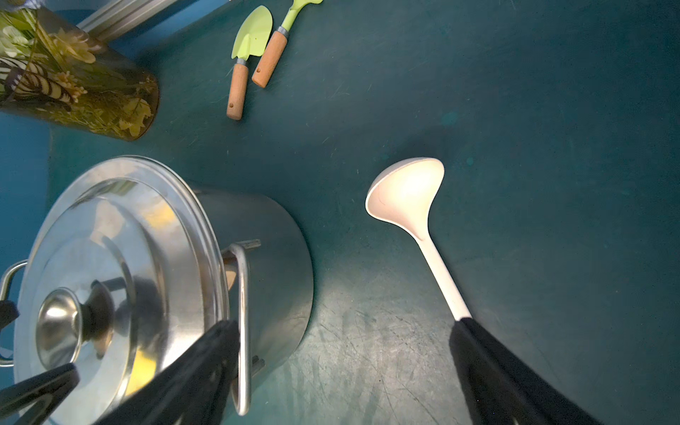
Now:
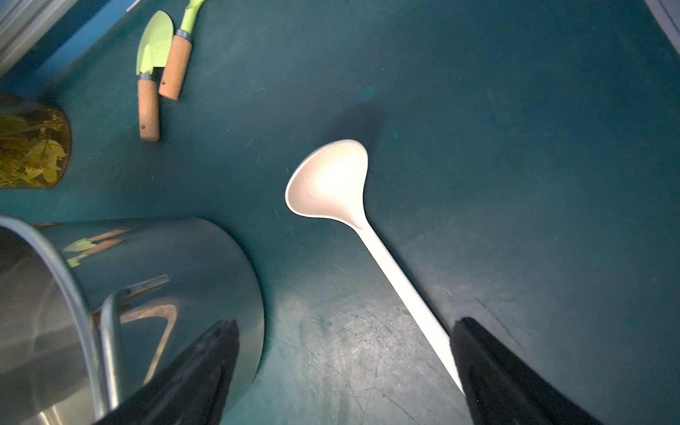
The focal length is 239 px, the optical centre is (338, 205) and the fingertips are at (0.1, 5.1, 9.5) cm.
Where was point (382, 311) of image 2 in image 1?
[427, 320]
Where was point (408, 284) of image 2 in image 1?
[461, 301]
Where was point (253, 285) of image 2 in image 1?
[308, 269]
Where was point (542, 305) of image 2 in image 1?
[592, 352]
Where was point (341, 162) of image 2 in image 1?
[419, 176]
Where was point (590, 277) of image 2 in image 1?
[646, 337]
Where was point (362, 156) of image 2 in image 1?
[439, 175]
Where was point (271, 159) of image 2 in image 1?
[343, 158]
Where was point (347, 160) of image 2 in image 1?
[425, 176]
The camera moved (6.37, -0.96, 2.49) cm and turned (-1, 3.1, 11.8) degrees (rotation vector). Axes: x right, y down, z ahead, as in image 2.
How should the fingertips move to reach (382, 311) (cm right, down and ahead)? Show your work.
Match in image 1: (427, 320)
Lens distortion: small
Without the rotation = (427, 320) rotated by (1, -3.1, -11.8) degrees = (432, 294)
Parallax in x = 432 - 382 = 50 px
Pixels from centre = 432 - 338 = 94 px
Depth = (focal length * move right - pixels from centre * move ahead) / parallax = (239 * 6.37 - 94 * 2.49) / 50 = (1522.43 - 234.06) / 50 = 1288.37 / 50 = 25.8 cm
Right of the camera ≈ 4.8 cm
Down from the camera ≈ 10.7 cm
From the fingertips = (right, down, depth) - fingertips = (4.8, 10.7, 25.8) - (0.1, 5.1, 9.5) = (4.7, 5.6, 16.3) cm
Would the fingertips close on that exact spot? no
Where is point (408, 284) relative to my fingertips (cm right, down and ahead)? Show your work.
Match in image 1: (461, 301)
Lens distortion: small
Without the rotation = (461, 301) rotated by (1, -3.1, -11.8) degrees = (460, 269)
Parallax in x = 460 - 408 = 52 px
Pixels from centre = 460 - 338 = 122 px
Depth = (focal length * move right - pixels from centre * move ahead) / parallax = (239 * 6.37 - 122 * 2.49) / 52 = (1522.43 - 303.78) / 52 = 1218.65 / 52 = 23.4 cm
Right of the camera ≈ 6.9 cm
Down from the camera ≈ 7.3 cm
From the fingertips = (right, down, depth) - fingertips = (6.9, 7.3, 23.4) - (0.1, 5.1, 9.5) = (6.8, 2.2, 13.9) cm
Would the fingertips close on that exact spot? no
